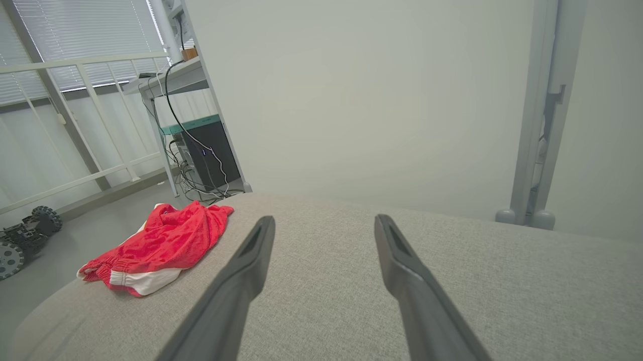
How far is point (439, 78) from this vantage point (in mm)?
524

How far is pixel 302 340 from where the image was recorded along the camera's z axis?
0.699ft

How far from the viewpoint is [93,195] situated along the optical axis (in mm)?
2082

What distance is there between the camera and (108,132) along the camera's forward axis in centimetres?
209.2

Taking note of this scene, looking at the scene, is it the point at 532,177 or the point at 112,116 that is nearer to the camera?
the point at 532,177

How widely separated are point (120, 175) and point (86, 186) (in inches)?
10.60

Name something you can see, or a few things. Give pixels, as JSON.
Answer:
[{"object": "garment", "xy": [160, 241]}, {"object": "small wheeled machine", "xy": [23, 238]}]

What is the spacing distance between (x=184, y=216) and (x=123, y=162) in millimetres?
2376

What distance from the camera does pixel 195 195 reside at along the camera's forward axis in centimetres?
188.7

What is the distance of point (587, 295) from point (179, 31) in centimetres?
153.2

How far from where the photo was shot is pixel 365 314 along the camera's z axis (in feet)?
0.734

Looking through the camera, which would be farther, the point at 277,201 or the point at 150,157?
the point at 150,157

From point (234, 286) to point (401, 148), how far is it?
634 millimetres

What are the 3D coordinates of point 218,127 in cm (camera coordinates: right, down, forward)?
(-79.5, -56.6, 191.4)

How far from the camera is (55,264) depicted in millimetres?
1330

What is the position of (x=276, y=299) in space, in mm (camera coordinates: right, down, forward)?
(-47, 105, 261)

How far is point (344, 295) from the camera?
0.249 meters

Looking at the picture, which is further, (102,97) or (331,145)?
(102,97)
